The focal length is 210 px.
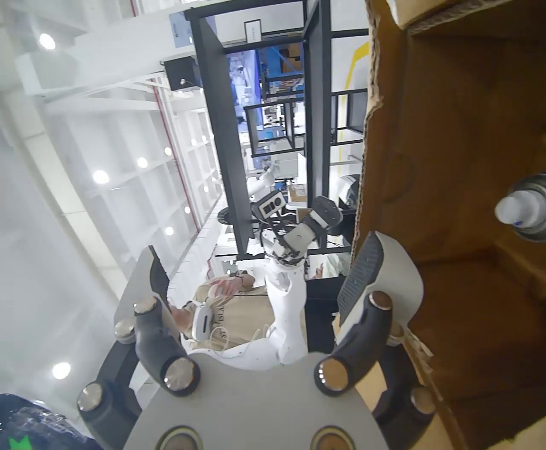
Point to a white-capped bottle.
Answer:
(517, 208)

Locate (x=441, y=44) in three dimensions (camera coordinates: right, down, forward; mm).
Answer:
(128, -131, 134)

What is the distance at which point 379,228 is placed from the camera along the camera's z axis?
0.22 meters

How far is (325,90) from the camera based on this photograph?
1.823 ft

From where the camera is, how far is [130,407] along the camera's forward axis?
0.197ft

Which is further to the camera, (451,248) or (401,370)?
(451,248)

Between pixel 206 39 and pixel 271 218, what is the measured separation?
1.785 ft

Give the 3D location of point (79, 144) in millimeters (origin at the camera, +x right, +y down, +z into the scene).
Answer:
(-2833, -1164, 2933)

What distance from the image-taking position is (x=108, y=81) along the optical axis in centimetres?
272.2

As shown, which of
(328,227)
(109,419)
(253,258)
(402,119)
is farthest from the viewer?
(253,258)

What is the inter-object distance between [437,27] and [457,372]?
0.24 meters

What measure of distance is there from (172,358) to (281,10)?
13.195ft

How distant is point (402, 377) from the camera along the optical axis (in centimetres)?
6.9

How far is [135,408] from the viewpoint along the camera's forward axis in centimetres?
6.1

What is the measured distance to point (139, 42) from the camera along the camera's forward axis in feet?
8.45

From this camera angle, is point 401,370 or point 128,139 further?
point 128,139

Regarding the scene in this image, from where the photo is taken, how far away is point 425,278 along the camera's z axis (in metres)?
0.23

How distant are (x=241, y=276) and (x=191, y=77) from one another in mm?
3223
